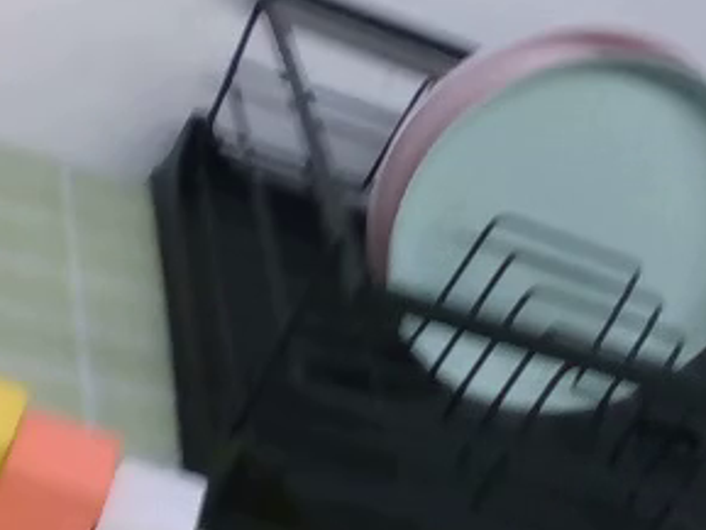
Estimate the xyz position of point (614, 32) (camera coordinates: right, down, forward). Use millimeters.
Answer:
(119, -106, 680)

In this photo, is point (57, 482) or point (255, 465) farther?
point (255, 465)

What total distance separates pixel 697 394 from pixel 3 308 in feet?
0.960

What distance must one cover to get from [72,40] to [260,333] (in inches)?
7.59

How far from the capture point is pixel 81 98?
2.519 feet

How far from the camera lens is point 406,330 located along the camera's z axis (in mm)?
703

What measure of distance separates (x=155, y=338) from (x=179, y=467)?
0.092 metres

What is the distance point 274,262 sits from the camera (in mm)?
708

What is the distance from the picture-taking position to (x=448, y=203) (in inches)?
27.72

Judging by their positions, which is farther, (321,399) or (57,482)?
(321,399)

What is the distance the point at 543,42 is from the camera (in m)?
0.679

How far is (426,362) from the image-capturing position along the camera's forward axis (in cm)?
71.1

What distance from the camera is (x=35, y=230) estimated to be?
0.704 meters

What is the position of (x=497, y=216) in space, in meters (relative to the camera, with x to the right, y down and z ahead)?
(0.070, -0.024, 0.713)

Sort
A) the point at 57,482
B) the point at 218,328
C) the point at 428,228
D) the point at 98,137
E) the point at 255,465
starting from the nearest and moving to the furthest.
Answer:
the point at 57,482 → the point at 255,465 → the point at 218,328 → the point at 428,228 → the point at 98,137

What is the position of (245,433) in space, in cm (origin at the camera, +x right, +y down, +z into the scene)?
(-4.1, 6.5, 56.3)

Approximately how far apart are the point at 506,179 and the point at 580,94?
53mm

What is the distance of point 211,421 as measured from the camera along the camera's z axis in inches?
23.12

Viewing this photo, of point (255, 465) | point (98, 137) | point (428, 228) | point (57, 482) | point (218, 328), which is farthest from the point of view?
point (98, 137)

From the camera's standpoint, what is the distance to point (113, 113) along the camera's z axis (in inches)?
30.51

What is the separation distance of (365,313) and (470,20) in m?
0.303

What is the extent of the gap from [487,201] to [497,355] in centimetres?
7.4
